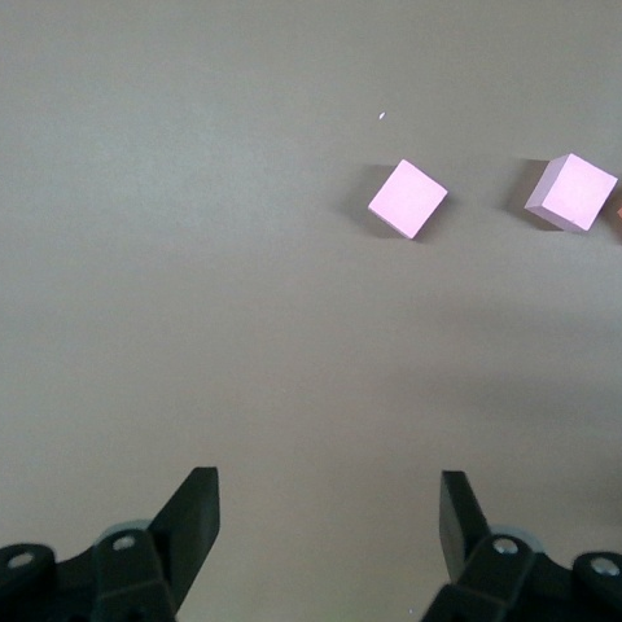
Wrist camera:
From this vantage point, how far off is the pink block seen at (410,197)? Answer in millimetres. 538 mm
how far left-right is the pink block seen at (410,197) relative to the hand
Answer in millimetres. Right by 63 mm
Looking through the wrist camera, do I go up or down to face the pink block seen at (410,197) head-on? Up
